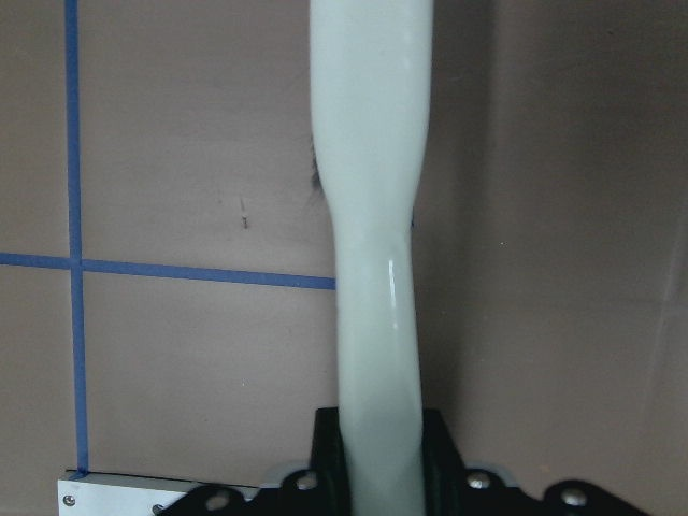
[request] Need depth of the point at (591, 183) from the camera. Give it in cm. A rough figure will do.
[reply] It's 38 cm away.
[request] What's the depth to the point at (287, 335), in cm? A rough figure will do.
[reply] Close to 42 cm.
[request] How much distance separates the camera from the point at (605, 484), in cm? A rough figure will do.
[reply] Around 43 cm.
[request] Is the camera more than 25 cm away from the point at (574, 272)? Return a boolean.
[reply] True
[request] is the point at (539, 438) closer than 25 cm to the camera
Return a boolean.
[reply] False
